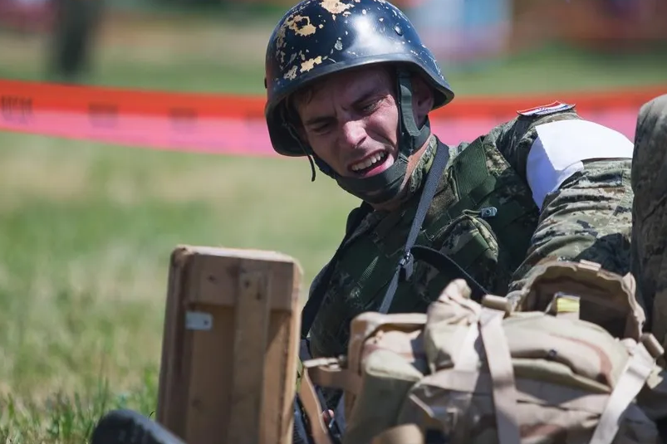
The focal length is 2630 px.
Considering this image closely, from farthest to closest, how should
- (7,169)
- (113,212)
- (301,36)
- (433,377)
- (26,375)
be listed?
(7,169) > (113,212) > (26,375) > (301,36) > (433,377)

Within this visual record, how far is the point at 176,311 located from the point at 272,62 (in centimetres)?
239

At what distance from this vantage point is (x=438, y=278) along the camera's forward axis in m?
8.02

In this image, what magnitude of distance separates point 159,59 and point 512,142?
56.9m

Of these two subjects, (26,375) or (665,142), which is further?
(26,375)

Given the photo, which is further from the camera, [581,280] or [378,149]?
[378,149]

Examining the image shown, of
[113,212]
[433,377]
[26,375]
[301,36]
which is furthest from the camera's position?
[113,212]

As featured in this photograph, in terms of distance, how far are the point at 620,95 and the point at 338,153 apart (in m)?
7.88

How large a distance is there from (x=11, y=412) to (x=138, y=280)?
26.9ft

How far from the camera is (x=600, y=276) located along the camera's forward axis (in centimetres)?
668

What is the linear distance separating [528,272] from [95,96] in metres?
6.28

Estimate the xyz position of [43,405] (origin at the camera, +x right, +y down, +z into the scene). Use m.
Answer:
(-1.16, 0.73, 10.50)

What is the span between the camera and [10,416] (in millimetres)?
9371

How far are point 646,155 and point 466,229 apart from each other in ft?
4.34

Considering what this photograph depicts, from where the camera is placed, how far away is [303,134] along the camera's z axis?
9063 mm

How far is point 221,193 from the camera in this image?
29.9 metres

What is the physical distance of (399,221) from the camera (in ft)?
28.4

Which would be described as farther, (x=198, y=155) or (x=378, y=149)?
(x=198, y=155)

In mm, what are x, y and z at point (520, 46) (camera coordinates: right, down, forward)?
(5469, -5153, 76839)

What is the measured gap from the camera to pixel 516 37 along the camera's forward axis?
78.2 meters

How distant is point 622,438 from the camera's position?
6.15 meters

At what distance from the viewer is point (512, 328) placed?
6365mm

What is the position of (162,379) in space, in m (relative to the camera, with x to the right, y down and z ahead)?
(-0.41, 0.38, 6.35)
